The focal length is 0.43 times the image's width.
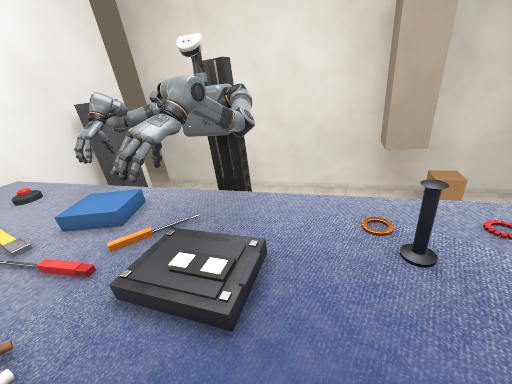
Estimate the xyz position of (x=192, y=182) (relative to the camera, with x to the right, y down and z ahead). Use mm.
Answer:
(-837, -125, 3029)

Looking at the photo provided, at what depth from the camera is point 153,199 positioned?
958 mm

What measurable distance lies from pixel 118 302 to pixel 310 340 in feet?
1.311

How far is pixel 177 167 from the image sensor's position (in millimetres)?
3000

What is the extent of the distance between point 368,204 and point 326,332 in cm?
45.9

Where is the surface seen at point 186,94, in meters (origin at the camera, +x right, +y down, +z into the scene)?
(-0.162, -0.227, 0.536)

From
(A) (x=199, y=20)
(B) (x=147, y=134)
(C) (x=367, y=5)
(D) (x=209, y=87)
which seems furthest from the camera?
(A) (x=199, y=20)

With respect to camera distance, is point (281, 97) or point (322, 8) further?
point (281, 97)

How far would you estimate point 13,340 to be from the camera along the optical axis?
1.436ft

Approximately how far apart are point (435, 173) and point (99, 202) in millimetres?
2109

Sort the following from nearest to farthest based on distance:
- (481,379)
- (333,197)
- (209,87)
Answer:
(481,379) → (333,197) → (209,87)

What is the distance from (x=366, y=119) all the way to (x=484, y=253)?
1.798 m

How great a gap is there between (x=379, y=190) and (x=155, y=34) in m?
2.728

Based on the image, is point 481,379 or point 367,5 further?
point 367,5

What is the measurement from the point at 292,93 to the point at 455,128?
1366 mm

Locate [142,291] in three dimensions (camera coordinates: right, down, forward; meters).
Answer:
(-0.223, 0.195, 0.451)

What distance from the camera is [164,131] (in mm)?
510

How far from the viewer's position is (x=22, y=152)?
161.2cm

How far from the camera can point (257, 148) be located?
250.7 centimetres

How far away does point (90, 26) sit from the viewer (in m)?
2.001

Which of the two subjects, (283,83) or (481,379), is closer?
(481,379)

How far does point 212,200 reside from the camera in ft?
2.895

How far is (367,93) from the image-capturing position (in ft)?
6.396
